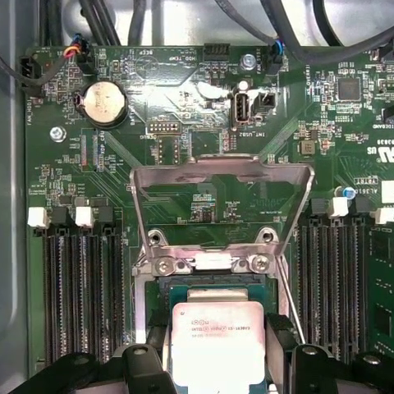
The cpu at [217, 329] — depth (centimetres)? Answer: 15.1 centimetres.
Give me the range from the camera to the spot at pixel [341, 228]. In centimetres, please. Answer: 16.1 centimetres.
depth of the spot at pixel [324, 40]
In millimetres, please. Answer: 180 millimetres.
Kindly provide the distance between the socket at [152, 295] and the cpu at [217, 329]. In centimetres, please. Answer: 3.5 centimetres.
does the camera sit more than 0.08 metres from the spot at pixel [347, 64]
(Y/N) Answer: Y.
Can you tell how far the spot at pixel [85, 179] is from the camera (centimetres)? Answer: 16.2 centimetres.
